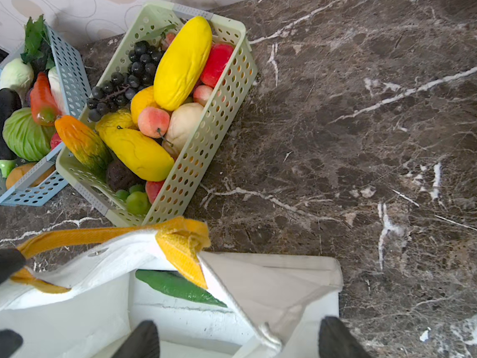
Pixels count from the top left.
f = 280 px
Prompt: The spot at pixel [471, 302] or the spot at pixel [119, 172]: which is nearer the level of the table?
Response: It's the spot at pixel [471, 302].

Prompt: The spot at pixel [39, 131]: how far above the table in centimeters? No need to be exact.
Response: It's 7 cm up.

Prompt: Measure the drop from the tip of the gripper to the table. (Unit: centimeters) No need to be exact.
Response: I'd estimate 27 cm.

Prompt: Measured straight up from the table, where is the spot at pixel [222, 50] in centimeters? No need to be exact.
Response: Its height is 6 cm.

